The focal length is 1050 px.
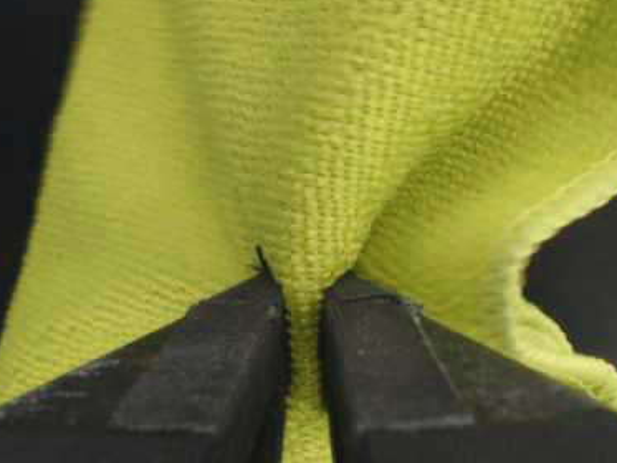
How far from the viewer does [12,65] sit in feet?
0.79

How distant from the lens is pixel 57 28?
9.34 inches

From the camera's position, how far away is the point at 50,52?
0.24 metres

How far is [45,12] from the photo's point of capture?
237 mm

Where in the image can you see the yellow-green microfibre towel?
[392, 88]

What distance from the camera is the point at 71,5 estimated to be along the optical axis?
9.28 inches

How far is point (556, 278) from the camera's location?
9.83 inches
